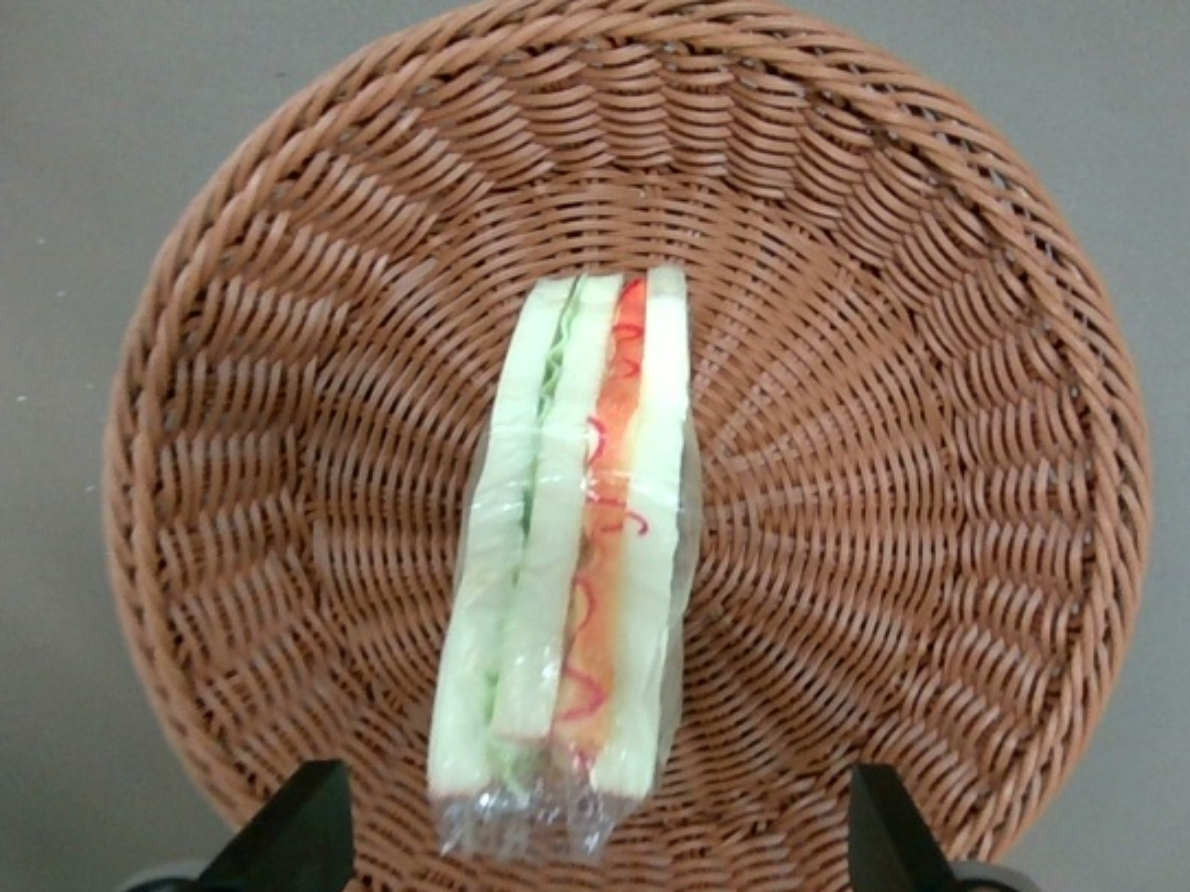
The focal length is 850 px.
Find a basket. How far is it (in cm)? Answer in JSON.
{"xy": [919, 404], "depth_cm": 27.4}
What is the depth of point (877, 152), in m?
0.229
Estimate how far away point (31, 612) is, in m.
0.300
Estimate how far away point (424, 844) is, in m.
0.279
